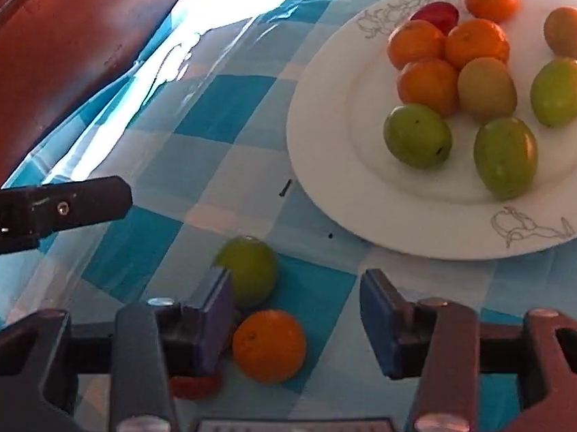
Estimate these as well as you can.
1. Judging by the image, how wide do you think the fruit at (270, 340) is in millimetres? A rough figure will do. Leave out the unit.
29
